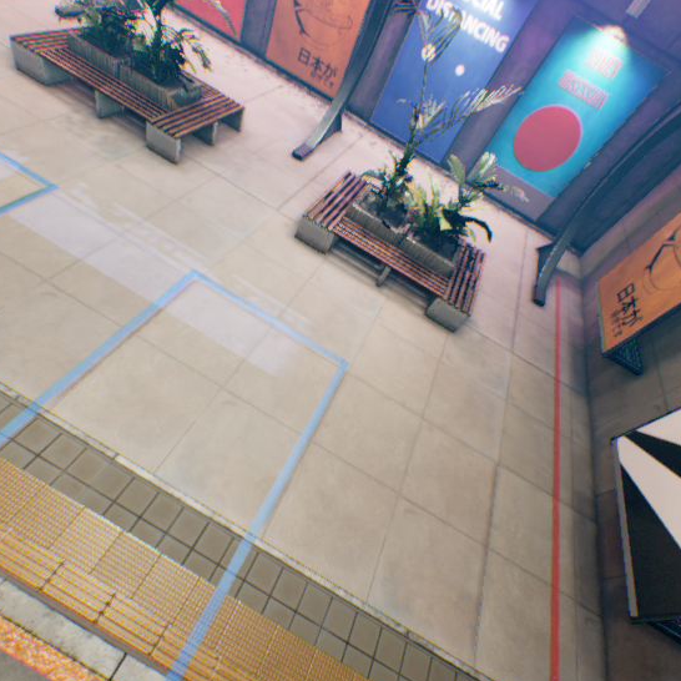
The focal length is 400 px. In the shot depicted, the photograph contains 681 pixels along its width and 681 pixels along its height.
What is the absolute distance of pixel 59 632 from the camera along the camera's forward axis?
356cm

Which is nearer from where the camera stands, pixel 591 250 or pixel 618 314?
pixel 618 314

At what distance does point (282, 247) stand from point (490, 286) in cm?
545

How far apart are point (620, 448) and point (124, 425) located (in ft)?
23.4

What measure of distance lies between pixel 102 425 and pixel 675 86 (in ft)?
47.1

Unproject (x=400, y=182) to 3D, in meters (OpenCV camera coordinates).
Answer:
(1.20, -3.17, 8.26)

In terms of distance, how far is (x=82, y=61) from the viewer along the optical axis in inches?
331

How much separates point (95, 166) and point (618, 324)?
1052 cm

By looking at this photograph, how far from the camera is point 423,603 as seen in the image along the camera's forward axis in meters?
4.98

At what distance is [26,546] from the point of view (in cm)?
384

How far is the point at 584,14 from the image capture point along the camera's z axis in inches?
400

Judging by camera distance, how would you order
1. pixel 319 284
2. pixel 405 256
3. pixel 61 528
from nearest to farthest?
pixel 61 528 → pixel 319 284 → pixel 405 256

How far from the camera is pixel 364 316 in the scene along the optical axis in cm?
786

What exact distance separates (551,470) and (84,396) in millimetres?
7601

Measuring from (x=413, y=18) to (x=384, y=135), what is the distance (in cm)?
297

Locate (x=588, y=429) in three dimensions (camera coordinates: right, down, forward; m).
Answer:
(5.05, 1.84, 8.32)

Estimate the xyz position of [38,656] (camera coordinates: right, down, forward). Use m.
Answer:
(-2.77, 2.90, 3.42)

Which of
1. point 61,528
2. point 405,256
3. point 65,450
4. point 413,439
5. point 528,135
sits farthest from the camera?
point 528,135

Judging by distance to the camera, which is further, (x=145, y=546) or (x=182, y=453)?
(x=182, y=453)

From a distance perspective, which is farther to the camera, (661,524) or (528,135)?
(528,135)

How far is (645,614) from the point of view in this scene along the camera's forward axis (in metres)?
4.51

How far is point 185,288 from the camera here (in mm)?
6585

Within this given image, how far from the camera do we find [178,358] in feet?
18.9
